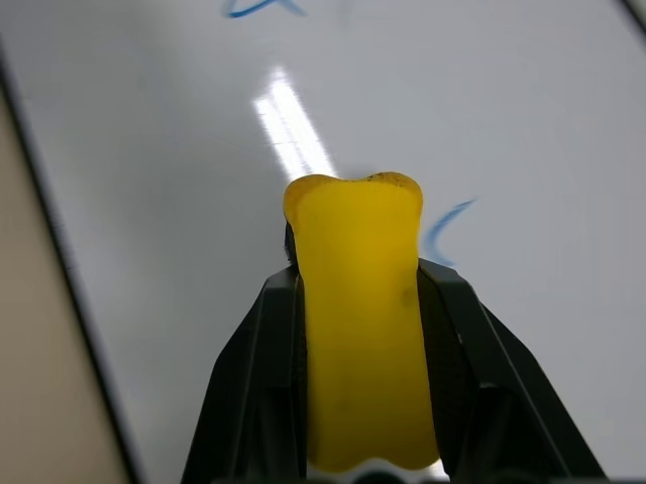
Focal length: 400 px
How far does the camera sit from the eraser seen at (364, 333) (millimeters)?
80
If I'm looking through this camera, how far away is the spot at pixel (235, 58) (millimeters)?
125
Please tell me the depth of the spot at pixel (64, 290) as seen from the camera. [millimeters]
110
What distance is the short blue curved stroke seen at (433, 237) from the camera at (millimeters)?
118
